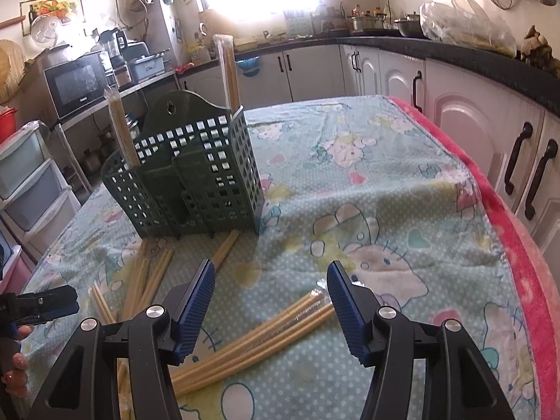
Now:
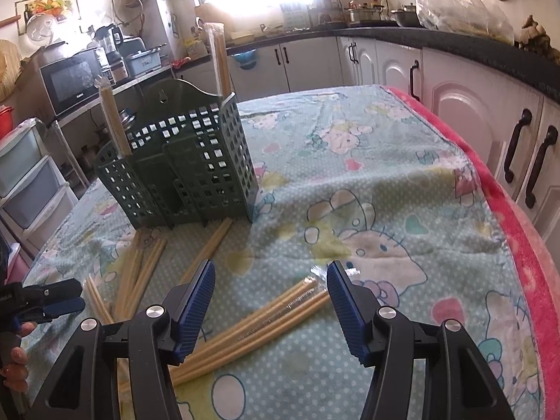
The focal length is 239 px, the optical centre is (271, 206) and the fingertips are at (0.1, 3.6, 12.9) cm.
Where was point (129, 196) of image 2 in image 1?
[136, 206]
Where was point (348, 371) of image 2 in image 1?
[353, 379]
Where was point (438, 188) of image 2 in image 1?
[440, 202]
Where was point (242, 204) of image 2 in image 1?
[250, 216]
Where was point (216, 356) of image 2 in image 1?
[225, 365]
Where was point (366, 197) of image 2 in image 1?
[370, 211]
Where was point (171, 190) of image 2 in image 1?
[178, 201]
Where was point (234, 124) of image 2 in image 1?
[243, 138]
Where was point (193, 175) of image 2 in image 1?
[202, 187]
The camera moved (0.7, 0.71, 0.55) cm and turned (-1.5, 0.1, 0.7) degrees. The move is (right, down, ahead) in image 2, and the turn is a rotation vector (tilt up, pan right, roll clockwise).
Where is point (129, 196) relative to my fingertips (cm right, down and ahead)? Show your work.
Match in image 1: (136, 206)
Lens distortion: too large to triangulate
Depth by eye ~ 25.6 cm
Right of the camera ~ -17.3 cm
Down from the camera ~ -1.2 cm
From the fingertips = (right, down, depth) - fingertips = (-17.3, -1.2, 25.6) - (0.1, 3.6, 12.9) = (-17.4, -4.8, 12.7) cm
Between the fingers? no
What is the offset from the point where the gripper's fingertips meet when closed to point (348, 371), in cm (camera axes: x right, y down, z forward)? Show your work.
Match in image 1: (353, 379)
Lens distortion: too large to triangulate
Depth by eye ~ 12.0 cm
Right of the camera ~ 5.0 cm
Down from the camera ~ 10.5 cm
From the fingertips = (right, down, depth) - fingertips = (5.0, 10.5, 12.0) - (0.1, 3.6, 12.9) = (4.9, 6.9, -0.9) cm
Between the fingers? no
